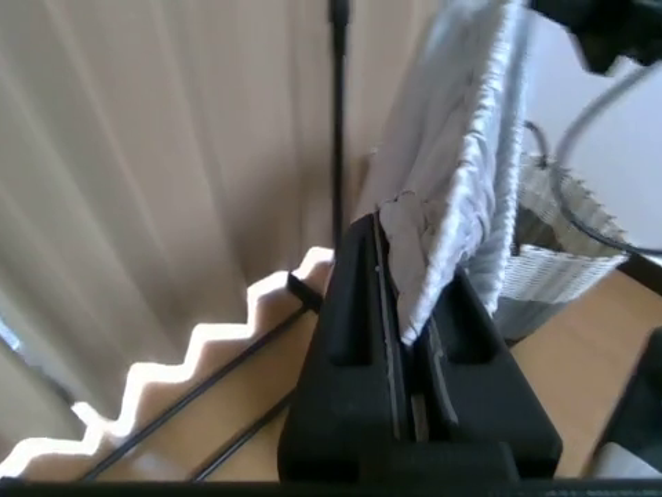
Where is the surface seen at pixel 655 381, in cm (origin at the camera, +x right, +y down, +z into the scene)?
(39.3, 16.2, 52.2)

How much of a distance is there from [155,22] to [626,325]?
52.37 inches

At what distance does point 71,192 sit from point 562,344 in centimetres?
116.4

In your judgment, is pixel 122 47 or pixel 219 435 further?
pixel 219 435

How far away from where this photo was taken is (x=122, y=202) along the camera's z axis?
789 millimetres

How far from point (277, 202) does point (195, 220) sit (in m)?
0.229

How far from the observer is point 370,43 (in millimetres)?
962

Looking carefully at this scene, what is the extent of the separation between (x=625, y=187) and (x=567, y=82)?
360 mm

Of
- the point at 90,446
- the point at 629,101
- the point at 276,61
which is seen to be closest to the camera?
the point at 276,61

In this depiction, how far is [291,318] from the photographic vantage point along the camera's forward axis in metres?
1.233

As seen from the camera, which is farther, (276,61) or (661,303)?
(661,303)

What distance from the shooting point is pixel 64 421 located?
0.935m

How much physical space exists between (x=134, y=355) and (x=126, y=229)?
1.176 ft

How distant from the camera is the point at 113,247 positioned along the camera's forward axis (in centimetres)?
80.4

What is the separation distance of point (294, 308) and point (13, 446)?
666 mm

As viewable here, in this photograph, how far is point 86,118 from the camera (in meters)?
0.676

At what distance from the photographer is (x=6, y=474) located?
957 millimetres

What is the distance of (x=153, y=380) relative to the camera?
1.098m

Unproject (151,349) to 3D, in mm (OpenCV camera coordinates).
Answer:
(-400, 226, 1030)

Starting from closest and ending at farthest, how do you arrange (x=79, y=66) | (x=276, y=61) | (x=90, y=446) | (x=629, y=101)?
(x=79, y=66) < (x=276, y=61) < (x=90, y=446) < (x=629, y=101)

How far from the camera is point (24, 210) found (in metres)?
0.700

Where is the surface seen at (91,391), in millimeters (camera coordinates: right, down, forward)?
(-488, 292, 948)

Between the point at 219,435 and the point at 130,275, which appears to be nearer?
the point at 130,275
